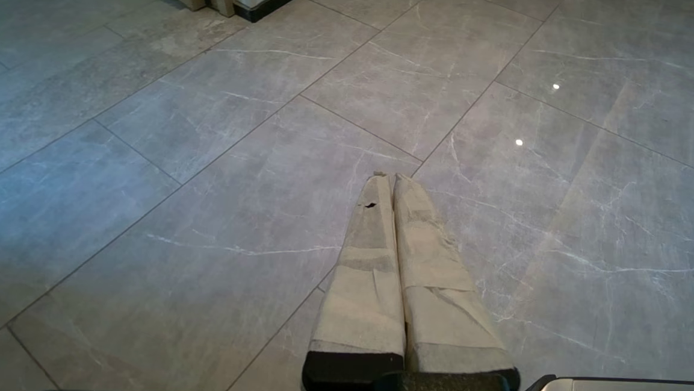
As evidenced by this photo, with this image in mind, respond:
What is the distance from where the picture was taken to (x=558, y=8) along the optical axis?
1.433 metres

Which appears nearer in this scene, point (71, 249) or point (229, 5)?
point (71, 249)

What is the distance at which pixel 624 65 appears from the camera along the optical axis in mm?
1228

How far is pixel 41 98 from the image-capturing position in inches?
43.50

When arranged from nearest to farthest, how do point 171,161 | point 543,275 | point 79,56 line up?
point 543,275 < point 171,161 < point 79,56

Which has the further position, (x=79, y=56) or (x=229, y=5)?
(x=229, y=5)

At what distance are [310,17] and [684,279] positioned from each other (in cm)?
128.2

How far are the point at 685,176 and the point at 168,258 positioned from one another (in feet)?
4.063

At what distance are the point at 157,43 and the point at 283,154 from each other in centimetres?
65.3

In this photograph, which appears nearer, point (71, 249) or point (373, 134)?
point (71, 249)

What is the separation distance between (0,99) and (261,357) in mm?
1063

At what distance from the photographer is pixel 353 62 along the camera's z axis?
122.1cm

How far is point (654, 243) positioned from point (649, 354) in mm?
265

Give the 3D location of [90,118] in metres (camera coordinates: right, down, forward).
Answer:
(-0.685, -0.204, 1.057)

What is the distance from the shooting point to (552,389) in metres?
0.435

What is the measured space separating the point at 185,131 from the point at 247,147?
179mm

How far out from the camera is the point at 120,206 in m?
0.887

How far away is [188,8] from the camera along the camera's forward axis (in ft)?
4.578

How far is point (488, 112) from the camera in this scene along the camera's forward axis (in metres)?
1.087

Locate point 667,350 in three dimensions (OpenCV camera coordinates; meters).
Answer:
(0.598, 0.290, 0.706)

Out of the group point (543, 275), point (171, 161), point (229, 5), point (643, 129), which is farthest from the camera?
point (229, 5)

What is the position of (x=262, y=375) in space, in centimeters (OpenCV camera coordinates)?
(-14.9, 31.7, 68.0)

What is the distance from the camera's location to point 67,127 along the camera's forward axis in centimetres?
103.7
